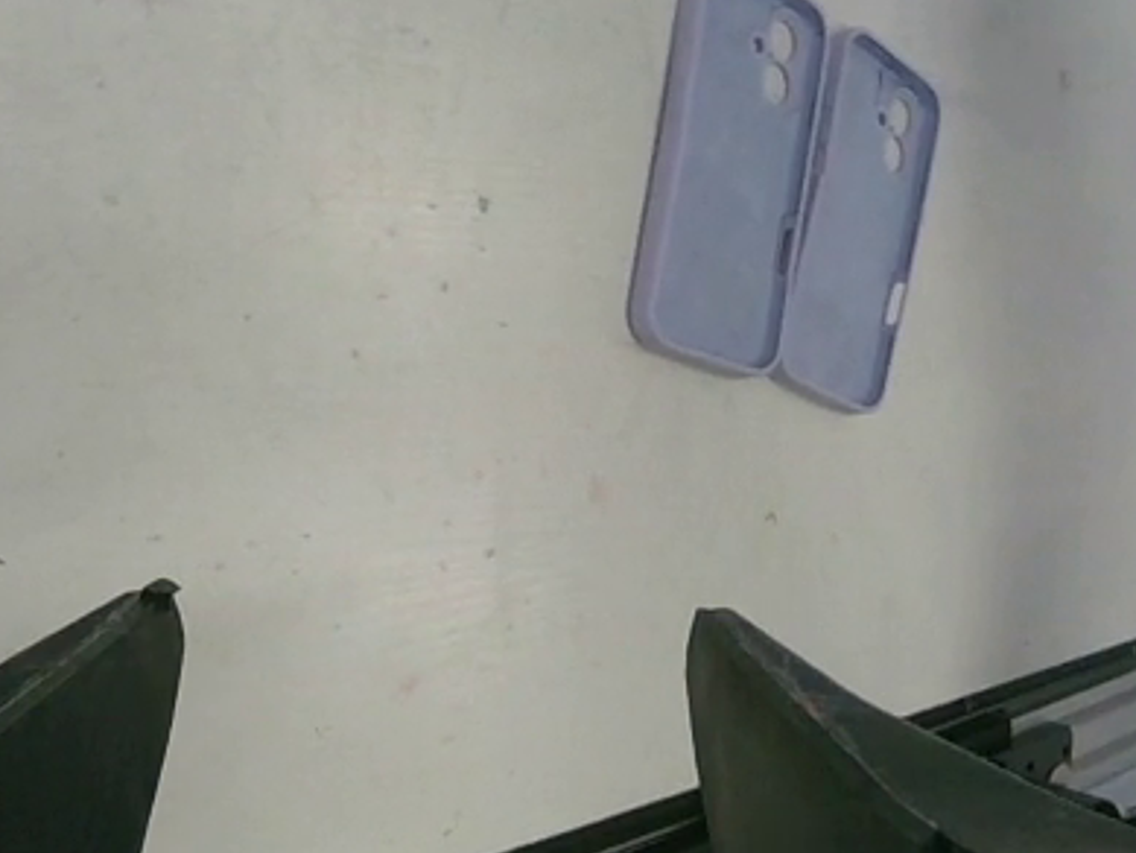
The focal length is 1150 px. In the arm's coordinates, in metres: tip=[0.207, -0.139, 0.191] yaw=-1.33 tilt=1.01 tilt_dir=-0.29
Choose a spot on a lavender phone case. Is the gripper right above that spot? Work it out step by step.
Lavender phone case: pixel (749, 36)
Going straight down, the gripper lands at: (14, 524)
Offset right in the image: about 0.273 m
Offset up in the image: about 0.175 m
Image right, in the arm's axes = (cos(yaw), sin(yaw)) = (cos(-1.33), sin(-1.33)) = (0.238, -0.971)
Image up, in the arm's axes = (-sin(yaw), cos(yaw)) = (0.971, 0.238)
Move = offset right * image right + offset up * image up = 0.273 * (0.238, -0.971) + 0.175 * (0.971, 0.238) = (0.235, -0.223) m
Target = tip + move = (0.207, -0.139) + (0.235, -0.223) = (0.442, -0.362) m
Distance to move = sqrt(0.235^2 + (-0.223)^2) = 0.324 m
Lined up (within 0.02 m)? 0.324 >= 0.02, so no
